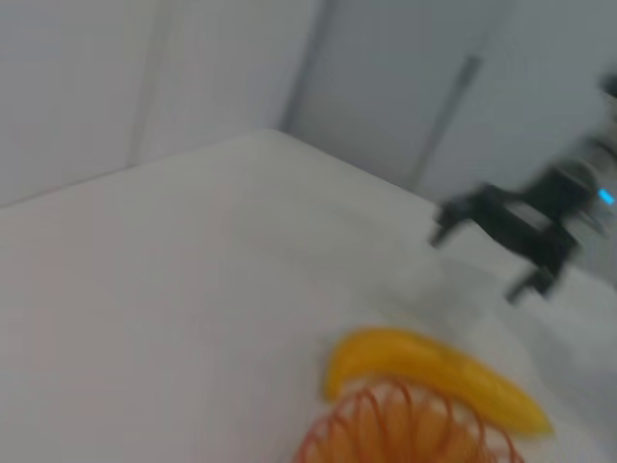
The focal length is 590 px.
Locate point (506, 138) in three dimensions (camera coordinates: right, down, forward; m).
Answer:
(0.296, -0.139, 0.858)

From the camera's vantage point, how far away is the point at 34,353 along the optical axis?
1.334 feet

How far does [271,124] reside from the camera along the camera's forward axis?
957 millimetres

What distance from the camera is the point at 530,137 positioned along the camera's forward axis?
0.846m

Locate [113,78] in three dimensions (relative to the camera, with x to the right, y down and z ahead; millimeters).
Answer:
(-186, -154, 584)

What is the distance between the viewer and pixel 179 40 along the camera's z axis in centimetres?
64.7

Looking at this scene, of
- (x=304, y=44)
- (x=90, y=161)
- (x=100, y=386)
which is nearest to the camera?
(x=100, y=386)

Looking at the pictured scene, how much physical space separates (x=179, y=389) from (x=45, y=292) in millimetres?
142

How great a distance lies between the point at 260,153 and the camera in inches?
33.22

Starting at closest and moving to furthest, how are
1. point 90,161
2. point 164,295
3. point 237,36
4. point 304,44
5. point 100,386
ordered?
1. point 100,386
2. point 164,295
3. point 90,161
4. point 237,36
5. point 304,44

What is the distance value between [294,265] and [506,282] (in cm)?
26.0

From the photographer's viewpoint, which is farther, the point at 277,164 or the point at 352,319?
the point at 277,164

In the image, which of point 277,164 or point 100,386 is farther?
point 277,164

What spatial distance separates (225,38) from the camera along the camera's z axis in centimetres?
72.3

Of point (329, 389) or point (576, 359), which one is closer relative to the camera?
point (329, 389)

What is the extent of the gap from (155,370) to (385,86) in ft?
2.033

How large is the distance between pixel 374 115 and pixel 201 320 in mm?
543

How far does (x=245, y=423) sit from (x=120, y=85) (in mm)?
373

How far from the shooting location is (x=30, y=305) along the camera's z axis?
0.447 metres

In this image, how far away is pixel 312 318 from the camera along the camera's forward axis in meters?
0.523

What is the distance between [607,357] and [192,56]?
549 mm

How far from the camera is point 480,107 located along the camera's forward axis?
0.856 metres

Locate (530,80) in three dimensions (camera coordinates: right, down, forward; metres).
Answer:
(0.317, -0.213, 0.822)
